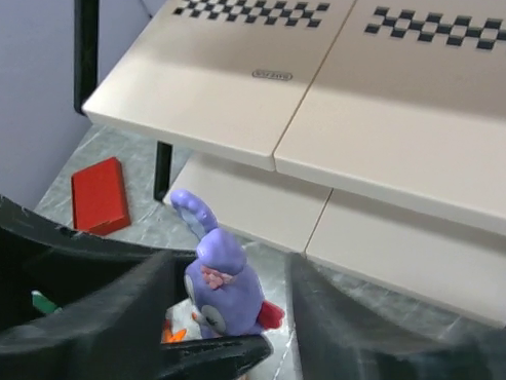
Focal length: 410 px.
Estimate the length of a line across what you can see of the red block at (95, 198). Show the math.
True size ≈ 9.1 cm
Edge pixels: (72, 202), (125, 193)
Size in the image = sqrt((125 - 72)^2 + (202 - 193)^2) = 54 px
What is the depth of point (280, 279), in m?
0.528
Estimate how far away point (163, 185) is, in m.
0.618
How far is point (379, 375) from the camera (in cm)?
4.8
